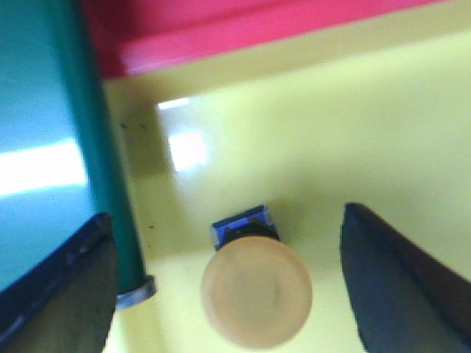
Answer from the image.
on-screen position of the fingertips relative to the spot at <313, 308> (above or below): Above.
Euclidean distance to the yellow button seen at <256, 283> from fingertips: 0.05 m.
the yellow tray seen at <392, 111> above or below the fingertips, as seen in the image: Above.
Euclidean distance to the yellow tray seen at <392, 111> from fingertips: 0.14 m.
